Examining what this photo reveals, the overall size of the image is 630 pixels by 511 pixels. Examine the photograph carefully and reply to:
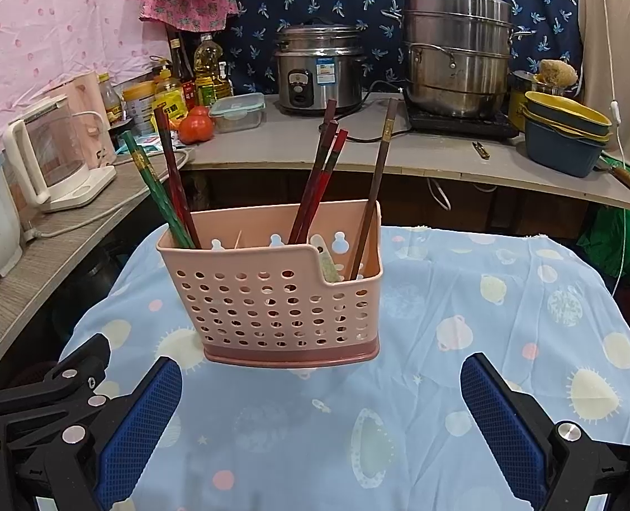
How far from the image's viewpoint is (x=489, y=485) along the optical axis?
0.211m

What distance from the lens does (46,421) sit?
0.275 feet

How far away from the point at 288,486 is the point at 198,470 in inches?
3.23

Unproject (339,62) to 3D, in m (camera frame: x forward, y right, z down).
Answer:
(0.815, 0.061, -0.512)

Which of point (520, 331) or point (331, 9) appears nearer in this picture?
point (520, 331)

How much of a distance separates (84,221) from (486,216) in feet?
2.767

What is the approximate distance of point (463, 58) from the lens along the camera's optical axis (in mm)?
635

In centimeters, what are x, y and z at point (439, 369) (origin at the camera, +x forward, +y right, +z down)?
(31.3, 12.2, 11.2)

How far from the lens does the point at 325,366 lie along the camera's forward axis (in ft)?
1.090

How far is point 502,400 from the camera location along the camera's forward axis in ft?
0.245

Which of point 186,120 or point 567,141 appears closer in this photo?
point 567,141

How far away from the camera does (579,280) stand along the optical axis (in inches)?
14.07

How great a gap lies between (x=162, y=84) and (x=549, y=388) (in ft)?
3.513

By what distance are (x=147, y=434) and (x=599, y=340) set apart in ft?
1.432

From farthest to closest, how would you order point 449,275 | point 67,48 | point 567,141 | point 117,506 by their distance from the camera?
point 67,48 → point 567,141 → point 449,275 → point 117,506

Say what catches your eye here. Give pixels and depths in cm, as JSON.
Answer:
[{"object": "pink perforated utensil holder", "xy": [281, 302], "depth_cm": 28.6}, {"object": "steel steamer pot", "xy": [457, 51], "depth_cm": 62.8}, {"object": "blue spotted cloth", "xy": [432, 392], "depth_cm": 29.4}, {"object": "green chopstick", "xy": [155, 194], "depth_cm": 28.1}, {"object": "rice cooker", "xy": [317, 68], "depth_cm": 81.7}]

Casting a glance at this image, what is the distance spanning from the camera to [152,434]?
0.081 metres

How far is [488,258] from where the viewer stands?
0.416 metres
